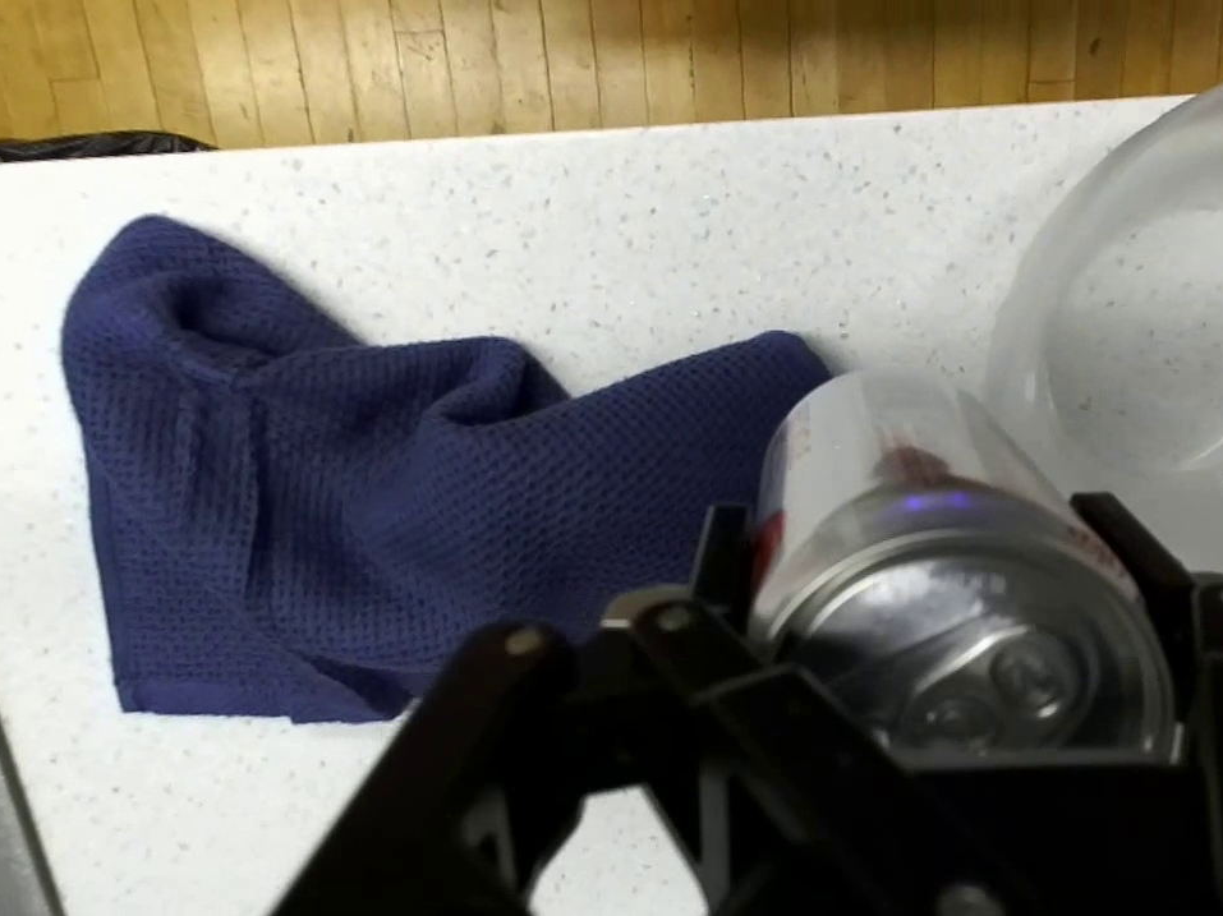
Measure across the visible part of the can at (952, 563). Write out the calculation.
Real size ≈ 5.2 cm
Edge pixels: (754, 563), (1118, 563)
Apparent size = 1118 - 754 = 364 px
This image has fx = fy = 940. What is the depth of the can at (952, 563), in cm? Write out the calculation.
Distance from the camera = focal length × real size / apparent size = 940 × 5.2 / 364 = 13.4 cm
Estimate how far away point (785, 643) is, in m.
0.129
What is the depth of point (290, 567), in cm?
32.2
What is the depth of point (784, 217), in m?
0.339
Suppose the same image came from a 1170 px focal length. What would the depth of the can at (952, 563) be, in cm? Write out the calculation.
Distance from the camera = focal length × real size / apparent size = 1170 × 5.2 / 364 = 16.7 cm
